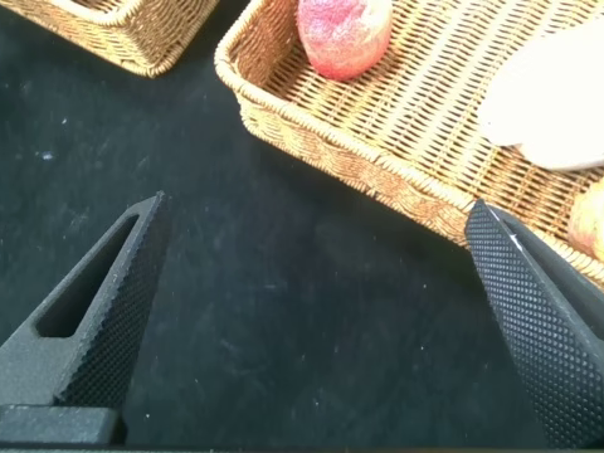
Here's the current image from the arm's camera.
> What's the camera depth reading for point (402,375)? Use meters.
Approximately 0.262 metres.
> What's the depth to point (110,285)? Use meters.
Approximately 0.090 metres.
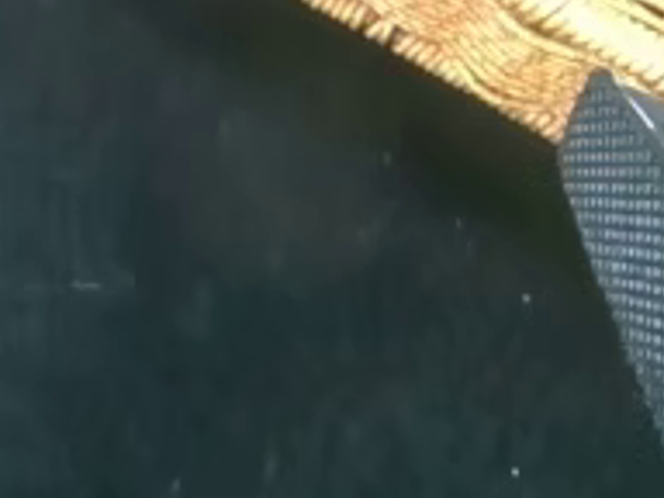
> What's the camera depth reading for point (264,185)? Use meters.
Approximately 0.288 metres.
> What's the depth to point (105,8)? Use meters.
Approximately 0.295 metres.
